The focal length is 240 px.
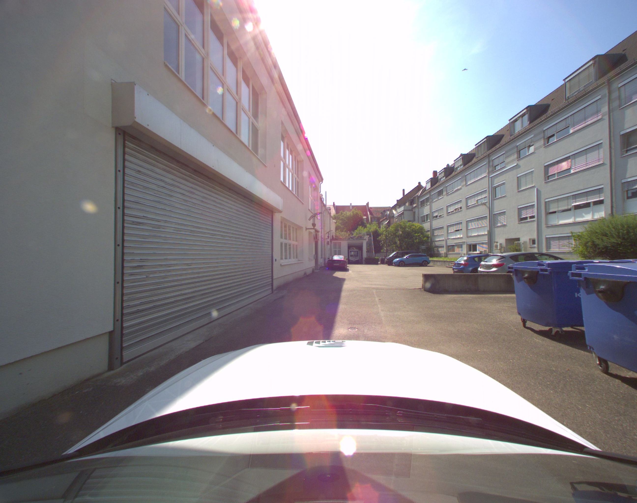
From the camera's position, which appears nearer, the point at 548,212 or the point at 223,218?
the point at 223,218

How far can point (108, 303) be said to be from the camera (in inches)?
122

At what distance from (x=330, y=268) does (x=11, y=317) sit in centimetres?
2194

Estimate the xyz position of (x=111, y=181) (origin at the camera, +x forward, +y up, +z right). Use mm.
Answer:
(3128, 894, -2779)

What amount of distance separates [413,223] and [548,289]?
42.8 metres

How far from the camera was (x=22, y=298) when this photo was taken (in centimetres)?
229

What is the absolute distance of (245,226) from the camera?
279 inches

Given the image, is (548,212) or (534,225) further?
(548,212)

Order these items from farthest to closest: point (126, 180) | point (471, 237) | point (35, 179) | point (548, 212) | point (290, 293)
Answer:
point (471, 237) > point (548, 212) > point (290, 293) > point (126, 180) > point (35, 179)

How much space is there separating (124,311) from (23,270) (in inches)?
48.5

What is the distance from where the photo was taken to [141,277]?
11.8 ft

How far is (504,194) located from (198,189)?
30333 millimetres

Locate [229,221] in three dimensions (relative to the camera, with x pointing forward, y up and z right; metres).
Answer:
(6.04, 0.71, -2.36)

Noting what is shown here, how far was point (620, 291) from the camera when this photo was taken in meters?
2.57

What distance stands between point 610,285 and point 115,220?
6.02 meters

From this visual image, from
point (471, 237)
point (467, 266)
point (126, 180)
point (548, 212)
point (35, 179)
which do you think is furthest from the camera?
point (471, 237)

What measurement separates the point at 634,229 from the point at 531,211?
12414 mm

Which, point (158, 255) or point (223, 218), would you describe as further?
point (223, 218)

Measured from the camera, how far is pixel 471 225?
31.2 metres

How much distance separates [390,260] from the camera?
31.5m

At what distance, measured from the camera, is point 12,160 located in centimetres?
223

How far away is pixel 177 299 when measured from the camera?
4333mm

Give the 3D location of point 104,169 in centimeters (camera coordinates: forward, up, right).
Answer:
(307, 102, -282)
